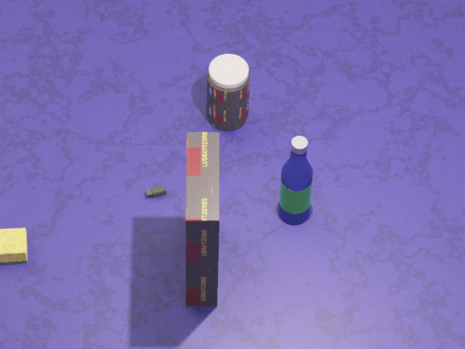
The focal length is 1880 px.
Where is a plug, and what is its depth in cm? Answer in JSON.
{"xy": [155, 191], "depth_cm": 367.5}
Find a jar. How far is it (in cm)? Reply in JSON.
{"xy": [227, 91], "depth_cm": 367.7}
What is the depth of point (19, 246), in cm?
356.9
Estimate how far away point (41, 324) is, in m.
3.51
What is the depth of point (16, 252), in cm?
356.1
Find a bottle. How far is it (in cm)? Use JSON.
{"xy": [296, 185], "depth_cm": 354.4}
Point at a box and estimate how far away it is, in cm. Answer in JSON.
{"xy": [202, 219], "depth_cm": 331.1}
